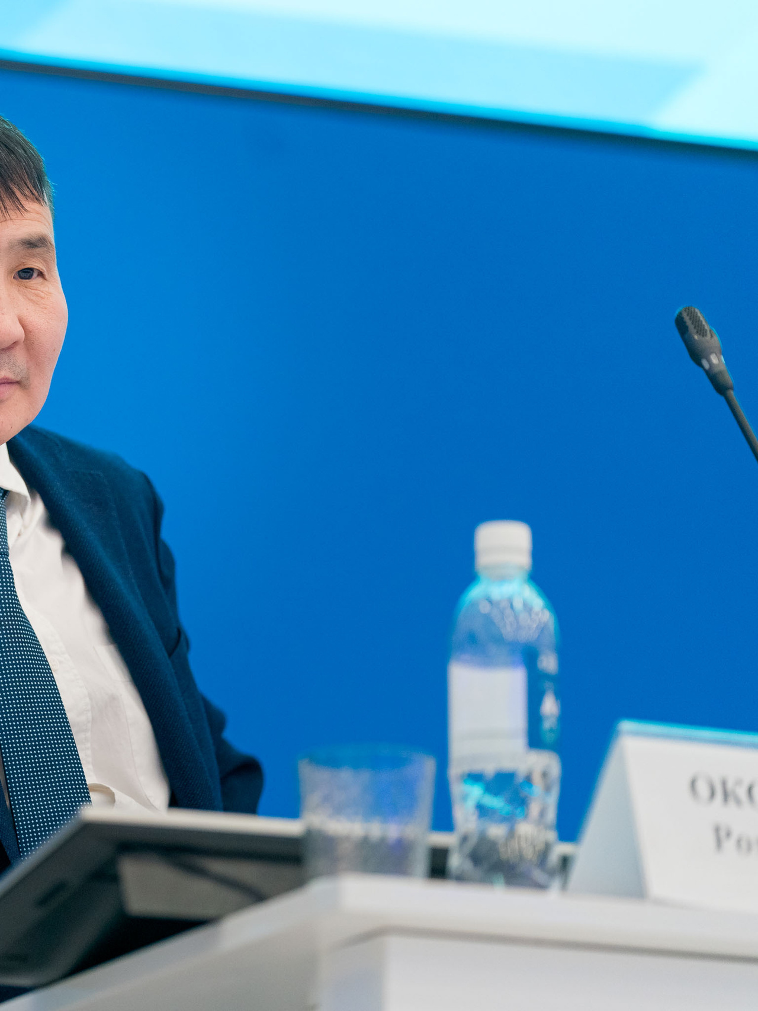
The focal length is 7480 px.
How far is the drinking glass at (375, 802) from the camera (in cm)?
411.0
